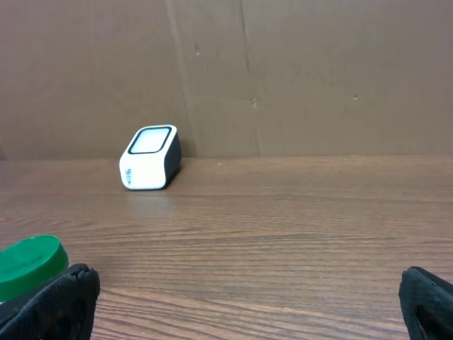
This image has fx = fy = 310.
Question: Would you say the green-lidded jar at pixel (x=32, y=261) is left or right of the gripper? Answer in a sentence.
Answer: The side of the gripper that the green-lidded jar at pixel (x=32, y=261) is on is the left.

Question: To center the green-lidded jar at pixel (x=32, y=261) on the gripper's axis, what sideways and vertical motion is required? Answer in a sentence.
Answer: The alignment correction needed for the green-lidded jar at pixel (x=32, y=261) in the gripper's own frame is 20.8 cm to the left and 12.5 cm down.

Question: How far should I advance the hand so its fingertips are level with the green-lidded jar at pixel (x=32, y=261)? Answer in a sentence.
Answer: Along the tool axis, the green-lidded jar at pixel (x=32, y=261) sits beyond the tool tip by 14.8 cm.

